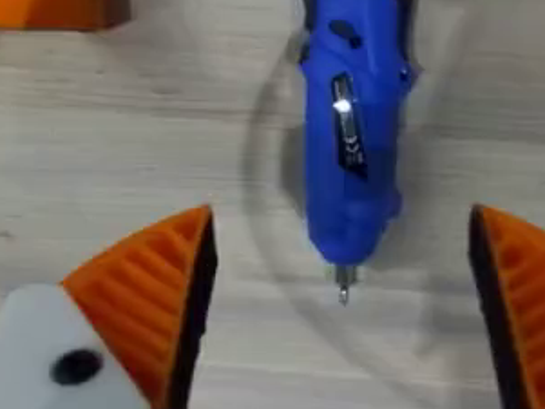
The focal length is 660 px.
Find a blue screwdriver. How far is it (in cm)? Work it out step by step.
Position in the image: (352, 75)
Opposite edges: (304, 84), (411, 83)
Size in the image = sqrt((411 - 304)**2 + (84 - 83)**2) = 107 px
Physical size ~ 5.1 cm
Depth = focal length * physical size / size in the image = 660 * 5.1 / 107 = 31.5 cm
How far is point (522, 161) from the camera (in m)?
0.352
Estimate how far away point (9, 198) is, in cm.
37.5
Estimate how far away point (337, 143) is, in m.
0.312
